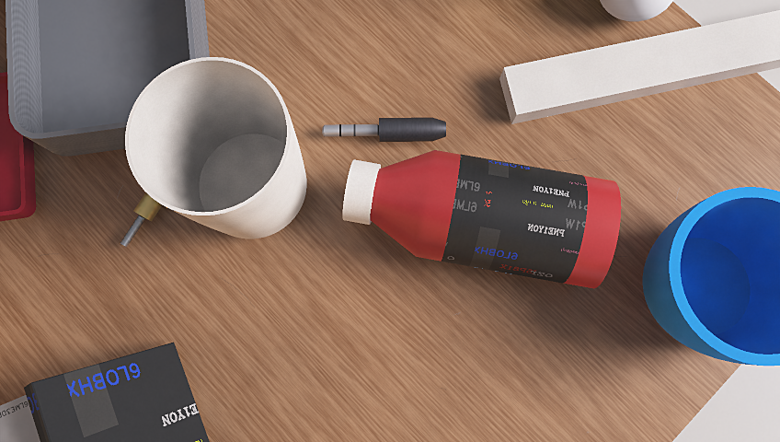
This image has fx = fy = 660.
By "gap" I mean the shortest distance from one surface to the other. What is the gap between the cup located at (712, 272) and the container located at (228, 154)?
Roughly 6.5 inches.
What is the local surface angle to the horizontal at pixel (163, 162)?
Roughly 87°.
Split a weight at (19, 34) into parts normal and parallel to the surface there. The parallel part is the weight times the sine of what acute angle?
Roughly 90°.
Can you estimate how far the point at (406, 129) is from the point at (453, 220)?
Roughly 2.8 inches.
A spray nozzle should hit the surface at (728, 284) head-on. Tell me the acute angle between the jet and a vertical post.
Roughly 0°.
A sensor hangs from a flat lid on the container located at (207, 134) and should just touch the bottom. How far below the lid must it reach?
Roughly 3.2 inches.
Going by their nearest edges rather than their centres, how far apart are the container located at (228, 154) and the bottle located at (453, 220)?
Roughly 0.9 inches.
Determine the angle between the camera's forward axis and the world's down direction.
Roughly 11°.
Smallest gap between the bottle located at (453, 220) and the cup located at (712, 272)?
Roughly 0.8 inches.
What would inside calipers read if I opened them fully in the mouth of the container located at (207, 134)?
Roughly 2.5 inches.
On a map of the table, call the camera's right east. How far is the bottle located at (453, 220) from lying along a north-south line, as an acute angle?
Roughly 77°.
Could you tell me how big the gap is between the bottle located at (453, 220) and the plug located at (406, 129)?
Roughly 0.7 inches.
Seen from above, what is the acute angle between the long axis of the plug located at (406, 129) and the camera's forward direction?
Roughly 88°.
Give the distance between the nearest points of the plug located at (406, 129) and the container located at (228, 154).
Roughly 0.6 inches.
